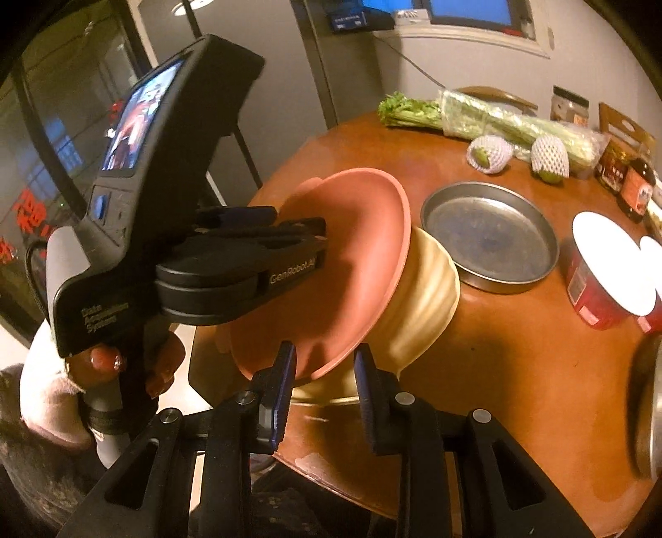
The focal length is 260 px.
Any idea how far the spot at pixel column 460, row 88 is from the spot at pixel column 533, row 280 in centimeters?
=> ~124.4 centimetres
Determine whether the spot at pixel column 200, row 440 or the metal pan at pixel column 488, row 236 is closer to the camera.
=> The spot at pixel column 200, row 440
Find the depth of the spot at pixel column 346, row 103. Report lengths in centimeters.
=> ~83.8 centimetres
